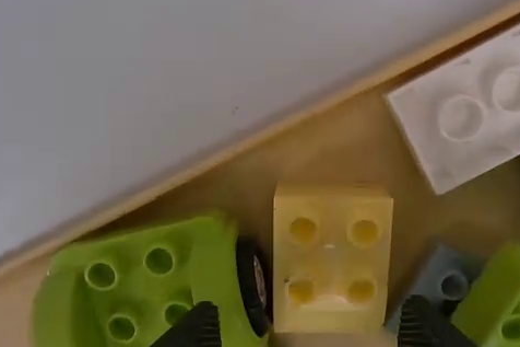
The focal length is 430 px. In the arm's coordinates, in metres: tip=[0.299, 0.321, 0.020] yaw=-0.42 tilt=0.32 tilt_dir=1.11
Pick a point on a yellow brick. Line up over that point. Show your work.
Yellow brick: pixel (332, 269)
Going straight down, the gripper lands at: (310, 276)
Gap right in the picture: about 0.005 m
Gap up in the picture: about 0.002 m
Picture right, in the arm's axes = (cos(yaw), sin(yaw)) = (cos(-0.42), sin(-0.42)) = (0.913, -0.408)
Picture up, in the arm's axes = (-sin(yaw), cos(yaw)) = (0.408, 0.913)
Move = gap right * picture right + gap up * picture up = 0.005 * (0.913, -0.408) + 0.002 * (0.408, 0.913) = (0.005, 0.000) m
Goal = tip + move = (0.299, 0.321) + (0.005, 0.000) = (0.304, 0.321) m
Distance to move = sqrt(0.005^2 + 0.000^2) = 0.005 m
Lined up to begin with (within 0.02 m)? 0.005 < 0.02, so yes
